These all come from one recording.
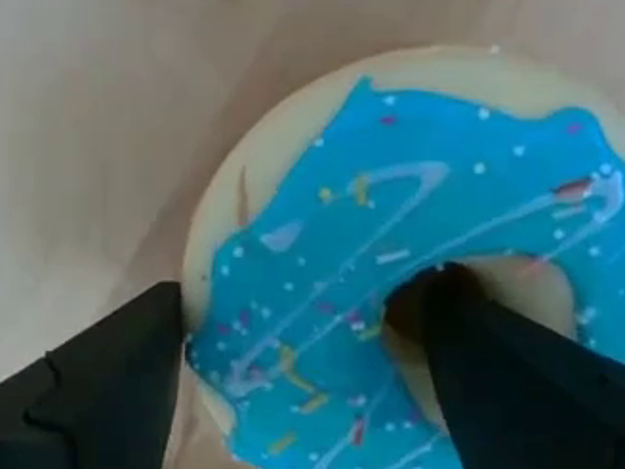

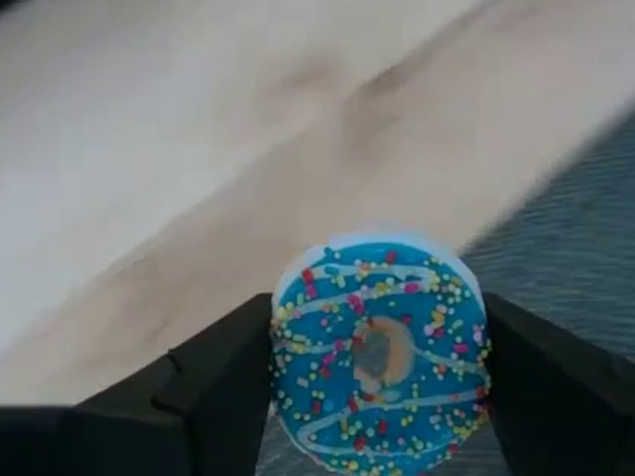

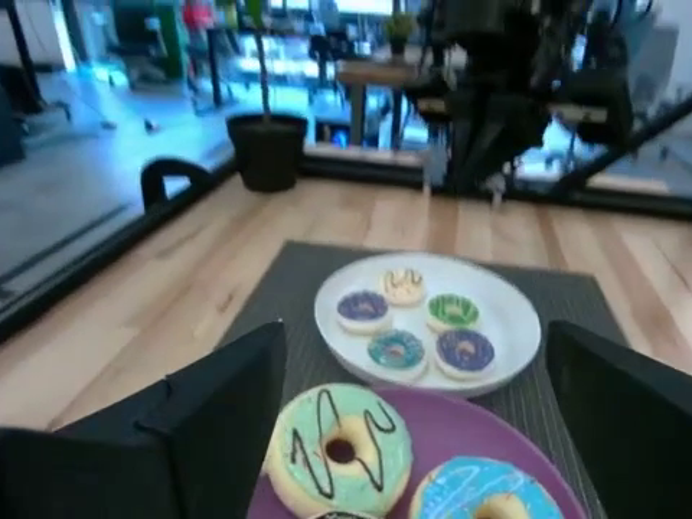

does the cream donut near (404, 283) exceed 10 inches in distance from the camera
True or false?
True
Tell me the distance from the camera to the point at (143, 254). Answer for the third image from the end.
~4.6 inches
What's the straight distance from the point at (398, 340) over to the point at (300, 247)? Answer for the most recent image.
~8.6 inches
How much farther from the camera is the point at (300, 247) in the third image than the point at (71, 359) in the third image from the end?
18.9 inches
